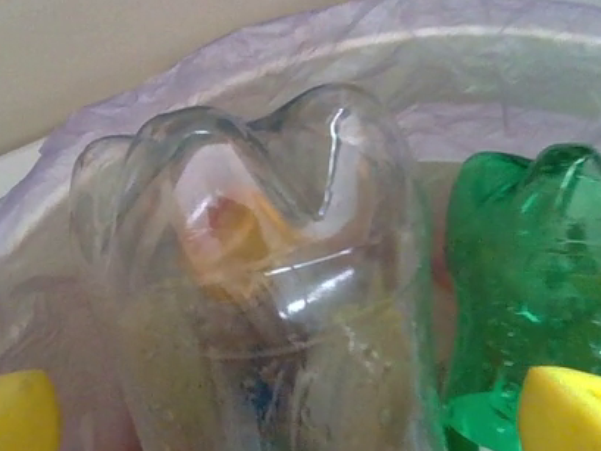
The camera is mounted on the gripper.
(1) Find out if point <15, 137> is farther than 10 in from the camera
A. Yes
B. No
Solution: A
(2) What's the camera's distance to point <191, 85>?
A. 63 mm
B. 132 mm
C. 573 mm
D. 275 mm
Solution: B
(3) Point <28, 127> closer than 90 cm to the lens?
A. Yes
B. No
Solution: A
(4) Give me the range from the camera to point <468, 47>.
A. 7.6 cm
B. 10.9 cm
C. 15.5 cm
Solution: C
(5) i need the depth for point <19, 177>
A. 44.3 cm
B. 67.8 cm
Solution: A
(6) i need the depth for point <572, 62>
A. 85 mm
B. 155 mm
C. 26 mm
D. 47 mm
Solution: B
